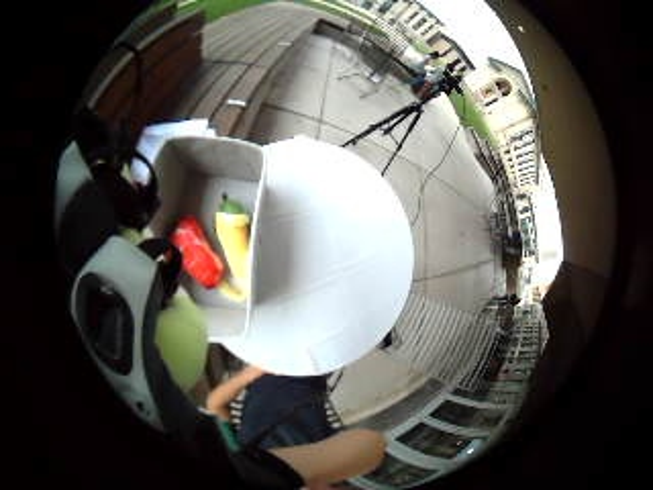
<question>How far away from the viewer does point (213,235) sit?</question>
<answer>Point (213,235) has a depth from the camera of 33.2 centimeters.</answer>
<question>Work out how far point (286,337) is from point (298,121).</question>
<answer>From point (286,337) to point (298,121) it is 180.9 centimeters.</answer>
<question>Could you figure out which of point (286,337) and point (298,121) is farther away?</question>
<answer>Checking point (286,337) against point (298,121), the farther from the camera turns out to be point (298,121).</answer>
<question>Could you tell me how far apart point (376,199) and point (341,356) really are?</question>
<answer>Point (376,199) and point (341,356) sit about 57.3 centimeters from each other.</answer>
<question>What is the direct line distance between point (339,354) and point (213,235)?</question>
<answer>Straight-line distance, point (339,354) to point (213,235): 53.7 centimeters.</answer>
